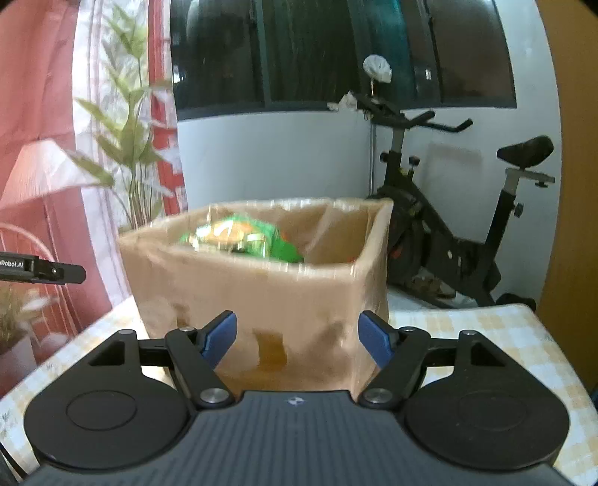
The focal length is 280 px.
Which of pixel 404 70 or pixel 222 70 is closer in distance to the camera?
pixel 222 70

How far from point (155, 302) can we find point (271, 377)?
0.161 metres

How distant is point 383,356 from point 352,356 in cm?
11.1

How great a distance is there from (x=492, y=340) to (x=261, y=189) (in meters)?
1.150

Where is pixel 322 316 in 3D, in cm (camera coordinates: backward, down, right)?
(-19.2, 4.9, 1.9)

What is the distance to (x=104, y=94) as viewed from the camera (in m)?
0.510

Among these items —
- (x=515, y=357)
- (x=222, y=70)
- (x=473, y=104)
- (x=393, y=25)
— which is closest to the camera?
(x=515, y=357)

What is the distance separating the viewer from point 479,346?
0.073 metres

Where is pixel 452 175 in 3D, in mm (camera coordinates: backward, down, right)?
(-1206, -356, 788)

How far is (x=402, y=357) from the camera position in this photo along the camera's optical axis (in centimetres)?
7.3

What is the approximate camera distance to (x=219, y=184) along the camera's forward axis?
3.893 feet

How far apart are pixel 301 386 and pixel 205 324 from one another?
0.361ft

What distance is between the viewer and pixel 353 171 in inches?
61.92

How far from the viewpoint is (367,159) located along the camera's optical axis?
1606 millimetres

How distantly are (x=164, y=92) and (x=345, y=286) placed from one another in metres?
0.858

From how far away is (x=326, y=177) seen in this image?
148.5 centimetres

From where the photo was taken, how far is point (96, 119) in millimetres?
503

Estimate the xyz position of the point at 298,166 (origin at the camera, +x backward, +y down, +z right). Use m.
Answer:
(-1.383, -0.408, 0.014)

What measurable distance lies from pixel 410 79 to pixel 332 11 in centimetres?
73.4

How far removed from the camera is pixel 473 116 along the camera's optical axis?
1.013 meters

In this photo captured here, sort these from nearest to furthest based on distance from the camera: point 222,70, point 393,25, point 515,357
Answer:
point 515,357
point 222,70
point 393,25

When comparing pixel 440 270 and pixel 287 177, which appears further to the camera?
pixel 287 177

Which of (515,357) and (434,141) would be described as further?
(434,141)
